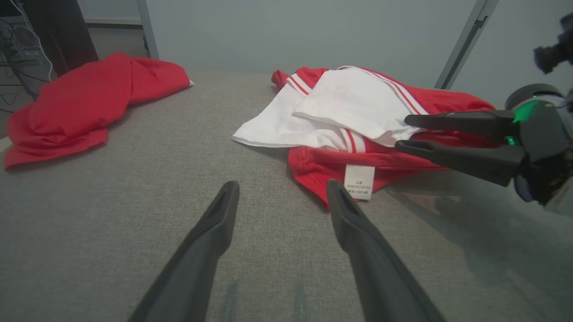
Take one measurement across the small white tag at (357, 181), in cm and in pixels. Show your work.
True span ≈ 2.6 cm
Edges: (344, 180), (372, 183)
Apparent span = √((372 - 344)² + (183 - 180)²) = 28 px
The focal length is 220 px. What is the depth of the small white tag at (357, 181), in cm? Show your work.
Depth = focal length × true span / apparent span = 220 × 2.6 / 28 = 20.4 cm
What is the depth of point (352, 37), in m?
0.655
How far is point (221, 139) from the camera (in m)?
0.248
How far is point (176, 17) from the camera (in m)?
0.601
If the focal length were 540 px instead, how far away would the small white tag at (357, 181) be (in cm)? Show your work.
Depth = focal length × true span / apparent span = 540 × 2.6 / 28 = 50.1 cm
